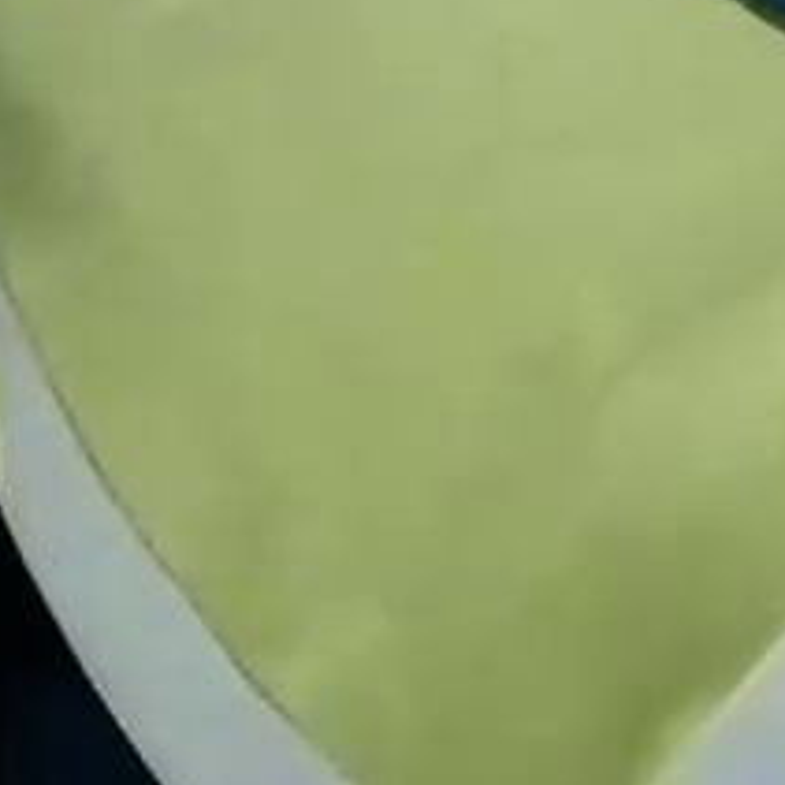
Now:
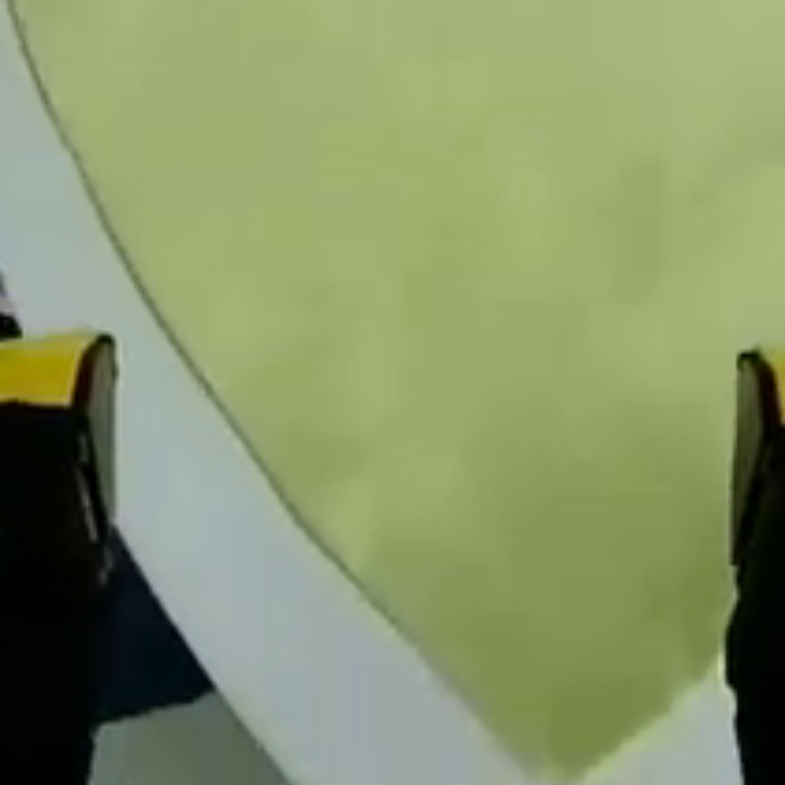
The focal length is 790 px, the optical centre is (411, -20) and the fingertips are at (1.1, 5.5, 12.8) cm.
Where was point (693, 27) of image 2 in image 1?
[610, 198]
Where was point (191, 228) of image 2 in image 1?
[141, 419]
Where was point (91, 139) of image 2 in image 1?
[49, 331]
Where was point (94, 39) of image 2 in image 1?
[50, 230]
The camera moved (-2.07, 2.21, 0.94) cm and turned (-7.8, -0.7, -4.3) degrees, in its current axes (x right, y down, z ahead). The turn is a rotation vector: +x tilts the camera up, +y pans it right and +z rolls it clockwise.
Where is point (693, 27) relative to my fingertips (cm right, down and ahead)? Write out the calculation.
In image 1: (610, 198)
Lens distortion: small
Corrected for the turn = (610, 198) rotated by (7.8, 0.7, 4.3) degrees = (602, 100)
Parallax in x = 602 - 693 = -91 px
Pixels from centre = 602 - 411 = 191 px
Depth = (focal length * move right - pixels from centre * move ahead) / parallax = (790 * (-2.07) - 191 * 0.94) / (-91) = (-1635.3 - 179.54) / (-91) = -1814.84 / (-91) = 19.9 cm
Right of the camera ~ 7.5 cm
Down from the camera ~ 1.3 cm
Offset = (right, down, depth) - fingertips = (7.5, 1.3, 19.9) - (1.1, 5.5, 12.8) = (6.4, -4.2, 7.1) cm
Between the fingers? no
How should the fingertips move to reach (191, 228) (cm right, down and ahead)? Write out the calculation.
In image 1: (141, 419)
Lens distortion: too large to triangulate
Estimated depth ~ 16.3 cm
Right of the camera ~ -4.8 cm
Down from the camera ~ 5.5 cm
Offset = (right, down, depth) - fingertips = (-4.8, 5.5, 16.3) - (1.1, 5.5, 12.8) = (-5.9, 0.0, 3.5) cm
Between the fingers? no
